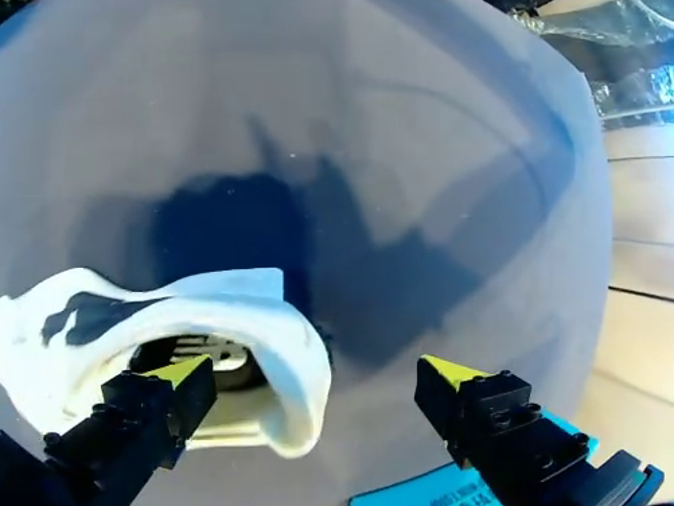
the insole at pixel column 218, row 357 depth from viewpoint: 0.157 m.
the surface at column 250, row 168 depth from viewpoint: 0.188 m.
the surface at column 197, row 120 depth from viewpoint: 0.172 m.
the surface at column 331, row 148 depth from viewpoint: 0.203 m.
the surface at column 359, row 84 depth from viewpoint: 0.205 m.
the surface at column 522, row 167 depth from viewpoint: 0.269 m.
